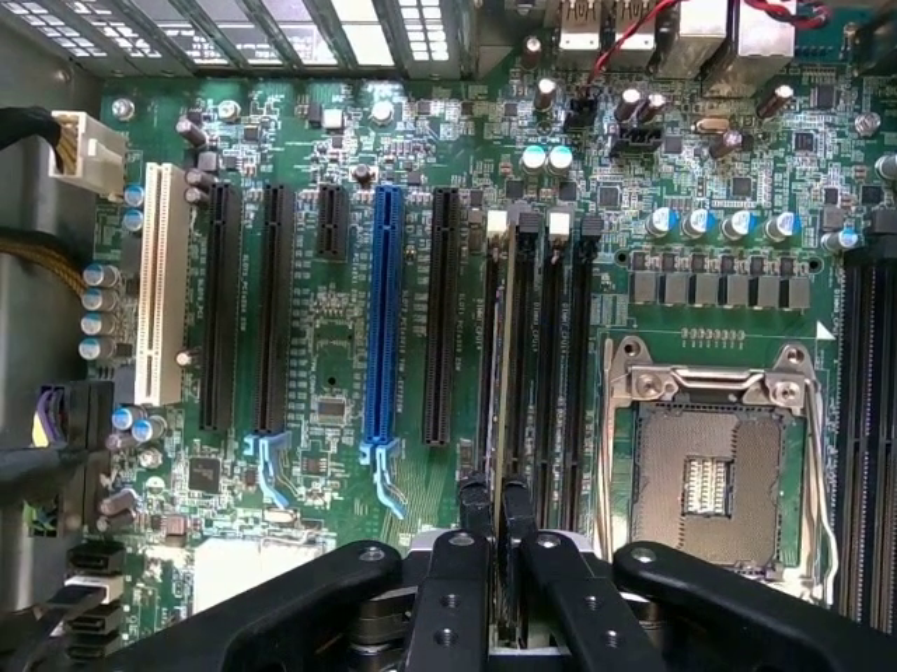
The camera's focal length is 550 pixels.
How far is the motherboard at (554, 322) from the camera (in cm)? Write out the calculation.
Physical size ≈ 27.0 cm
Edge pixels: (85, 348), (843, 307)
Apparent size = √((843 - 85)² + (348 - 307)²) = 759 px
Distance = focal length · physical size / apparent size = 550 · 27.0 / 759 = 19.6 cm
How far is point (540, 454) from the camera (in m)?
0.19
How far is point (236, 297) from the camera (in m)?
0.20
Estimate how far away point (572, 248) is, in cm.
19.3
